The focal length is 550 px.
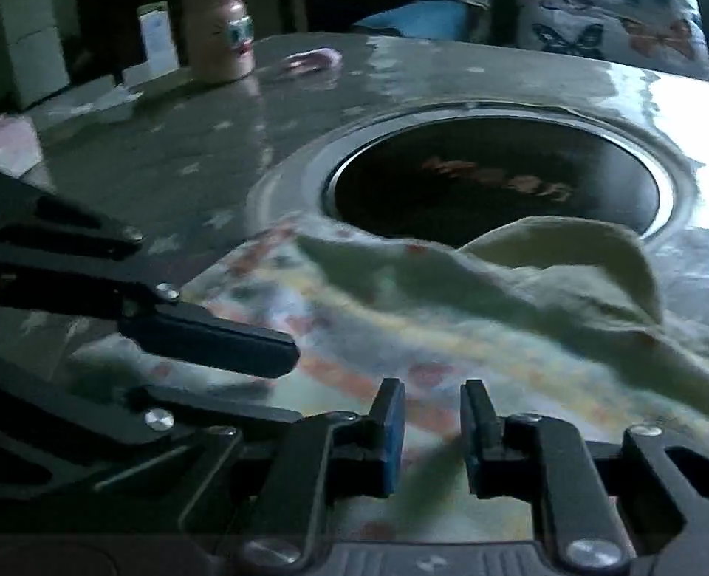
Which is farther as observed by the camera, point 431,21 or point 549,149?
point 431,21

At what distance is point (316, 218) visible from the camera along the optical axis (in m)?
0.33

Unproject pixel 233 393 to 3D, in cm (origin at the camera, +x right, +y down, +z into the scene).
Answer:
(-5.0, 4.3, 21.8)

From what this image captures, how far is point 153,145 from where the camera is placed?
20.24 inches

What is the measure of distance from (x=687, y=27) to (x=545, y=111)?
1.33 m

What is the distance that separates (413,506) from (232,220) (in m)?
0.25

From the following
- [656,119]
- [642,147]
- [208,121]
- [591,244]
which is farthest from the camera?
[208,121]

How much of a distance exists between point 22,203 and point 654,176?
0.38 m

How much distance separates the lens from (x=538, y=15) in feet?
4.90

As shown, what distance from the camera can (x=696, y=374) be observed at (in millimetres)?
177

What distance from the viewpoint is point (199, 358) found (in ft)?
0.61

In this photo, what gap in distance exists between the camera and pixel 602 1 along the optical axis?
1400 millimetres

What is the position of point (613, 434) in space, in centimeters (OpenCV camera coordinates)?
(8.8, 5.2, 17.1)

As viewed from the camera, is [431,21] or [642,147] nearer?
[642,147]

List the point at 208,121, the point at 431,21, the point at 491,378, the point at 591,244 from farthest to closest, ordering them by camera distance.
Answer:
the point at 431,21 → the point at 208,121 → the point at 591,244 → the point at 491,378

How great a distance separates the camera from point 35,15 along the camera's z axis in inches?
126.13

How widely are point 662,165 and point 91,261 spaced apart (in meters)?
0.38

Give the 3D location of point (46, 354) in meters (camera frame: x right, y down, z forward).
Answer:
(-0.178, 0.039, 0.277)

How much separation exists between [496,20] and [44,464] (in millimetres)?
1987

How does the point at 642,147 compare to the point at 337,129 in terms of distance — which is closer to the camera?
the point at 642,147

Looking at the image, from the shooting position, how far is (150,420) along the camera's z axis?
0.14 meters

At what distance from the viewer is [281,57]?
28.92 inches

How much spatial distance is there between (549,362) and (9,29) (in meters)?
4.33
